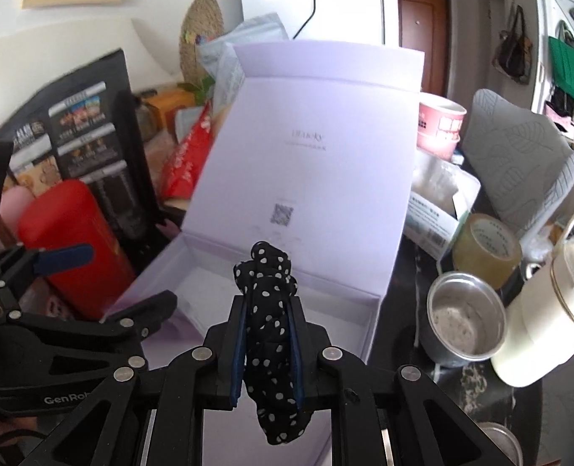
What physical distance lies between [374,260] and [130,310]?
0.187m

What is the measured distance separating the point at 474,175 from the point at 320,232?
513 mm

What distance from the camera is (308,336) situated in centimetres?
8.5

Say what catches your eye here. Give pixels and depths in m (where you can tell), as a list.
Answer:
- white kettle (558, 297)
- tape roll (486, 247)
- black polka-dot scrunchie (268, 267): 0.126 m
- pink paper cup (440, 125): 0.271 m
- steel cup (466, 321): 0.227 m

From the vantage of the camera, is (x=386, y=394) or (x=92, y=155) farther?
(x=92, y=155)

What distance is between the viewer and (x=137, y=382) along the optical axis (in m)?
0.057

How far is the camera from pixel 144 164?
0.277m

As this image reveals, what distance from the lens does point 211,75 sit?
0.446 metres

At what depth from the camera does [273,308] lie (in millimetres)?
108

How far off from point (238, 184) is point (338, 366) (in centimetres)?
22.5

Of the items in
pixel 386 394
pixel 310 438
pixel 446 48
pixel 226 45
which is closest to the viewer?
pixel 386 394

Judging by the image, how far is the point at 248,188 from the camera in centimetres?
26.0

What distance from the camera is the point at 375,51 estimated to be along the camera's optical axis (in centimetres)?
21.2

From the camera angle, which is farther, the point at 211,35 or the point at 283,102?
the point at 211,35

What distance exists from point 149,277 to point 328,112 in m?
0.256

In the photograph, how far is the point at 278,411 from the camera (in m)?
0.095

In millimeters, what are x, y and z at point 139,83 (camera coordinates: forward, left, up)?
(369, 269, 283)

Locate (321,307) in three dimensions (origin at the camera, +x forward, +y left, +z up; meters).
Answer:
(0.250, -0.035, -0.074)
